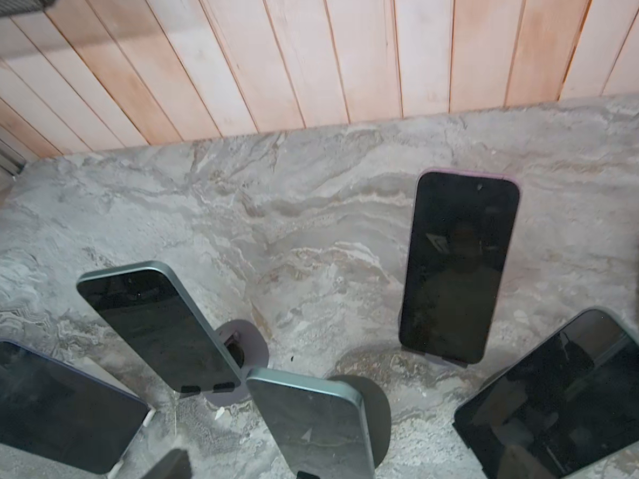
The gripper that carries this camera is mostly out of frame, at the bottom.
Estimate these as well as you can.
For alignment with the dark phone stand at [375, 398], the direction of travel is right.
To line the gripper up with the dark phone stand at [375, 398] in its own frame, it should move 3 centimeters right and 18 centimeters down.
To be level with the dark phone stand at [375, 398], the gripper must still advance 19 centimeters.
